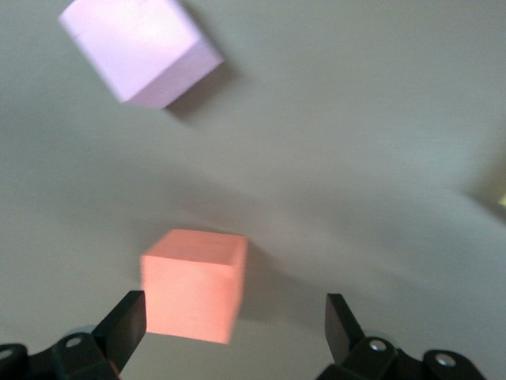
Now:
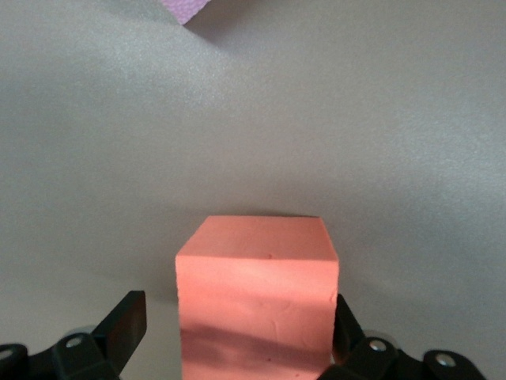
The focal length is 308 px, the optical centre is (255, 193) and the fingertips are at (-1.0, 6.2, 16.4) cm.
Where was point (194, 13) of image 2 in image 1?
[170, 102]
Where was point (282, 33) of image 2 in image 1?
[226, 119]
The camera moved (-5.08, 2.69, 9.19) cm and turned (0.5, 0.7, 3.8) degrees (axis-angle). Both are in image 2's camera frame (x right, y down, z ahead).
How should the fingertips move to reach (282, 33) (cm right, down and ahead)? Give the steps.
Match in image 1: (226, 119)
Lens distortion: small
Corrected for the turn = (226, 119) rotated by (-0.5, -0.7, -3.8) degrees = (218, 124)
Parallax in y = 124 − 33 = 91 px
Pixels from centre = 124 − 193 = -69 px
Depth = (focal length × move down − pixels from centre × move ahead) / parallax = (308 × 2.69 − (-69) × 9.19) / 91 = (828.52 − (-634.11)) / 91 = 1462.63 / 91 = 16.1 cm
Right of the camera = (x − centre x) × depth / focal length = (282 − 255) × 16.1 / 308 = 1.4 cm
Down from the camera = (y − centre y) × depth / focal length = (33 − 193) × 16.1 / 308 = -8.4 cm
From the fingertips = (right, down, depth) − fingertips = (1.4, -8.4, 16.1) − (-1.0, 6.2, 16.4) = (2.4, -14.6, -0.3) cm
Would closing now pinch that exact spot? no
